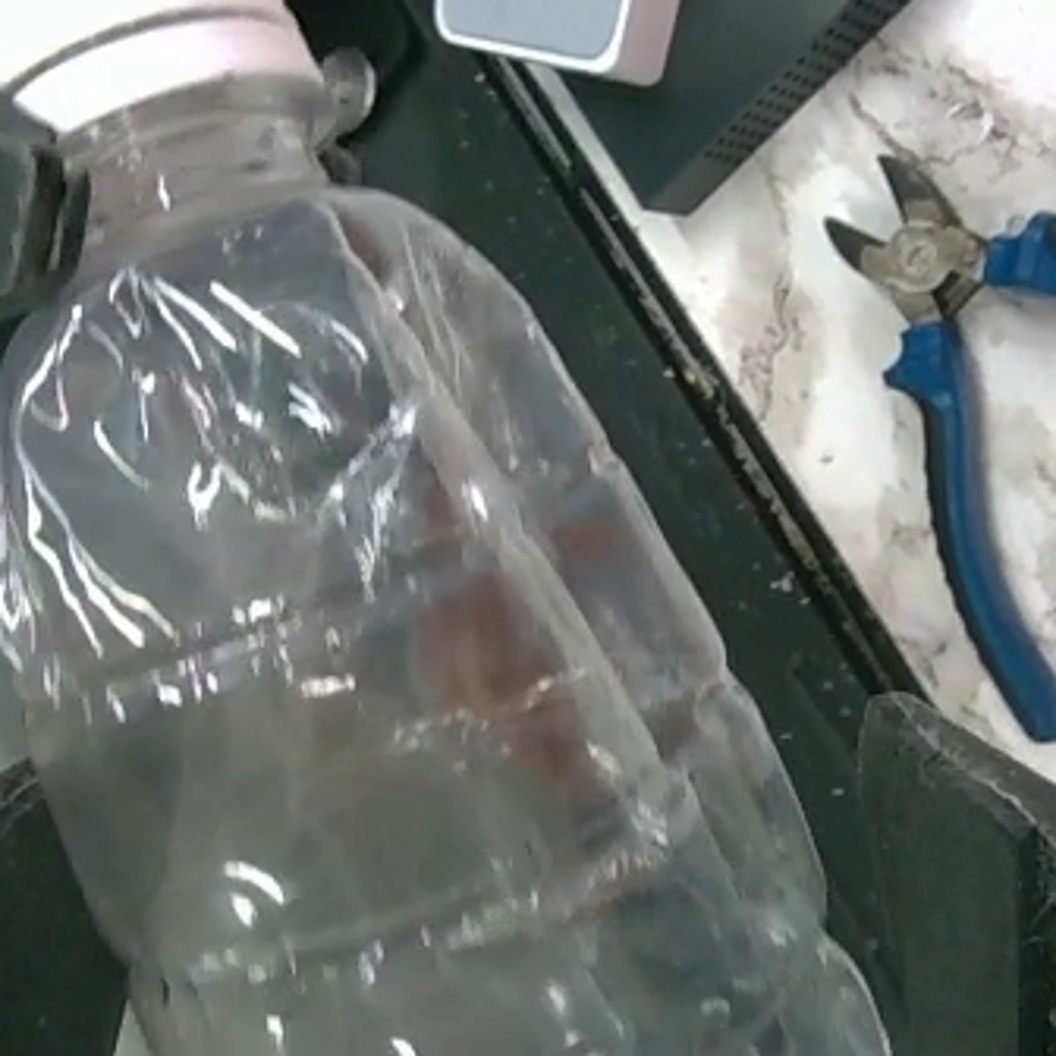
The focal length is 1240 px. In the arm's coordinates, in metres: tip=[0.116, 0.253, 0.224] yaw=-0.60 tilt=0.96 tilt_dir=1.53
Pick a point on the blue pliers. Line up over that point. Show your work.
Blue pliers: at (928, 265)
Going straight down, the gripper lands at: (1053, 555)
Gap right in the picture ≈ -0.026 m
Gap up in the picture ≈ 0.074 m
Picture right, in the arm's axes = (cos(yaw), sin(yaw)) = (cos(-0.60), sin(-0.60)) = (0.825, -0.565)
Picture up, in the arm's axes = (-sin(yaw), cos(yaw)) = (0.565, 0.825)
Move = gap right * picture right + gap up * picture up = -0.026 * (0.825, -0.565) + 0.074 * (0.565, 0.825) = (0.020, 0.076) m
Target = tip + move = (0.116, 0.253) + (0.020, 0.076) = (0.136, 0.329) m
Length of the move = sqrt(0.020^2 + 0.076^2) = 0.079 m
Lined up already (within 0.02 m)? 0.079 >= 0.02, so no
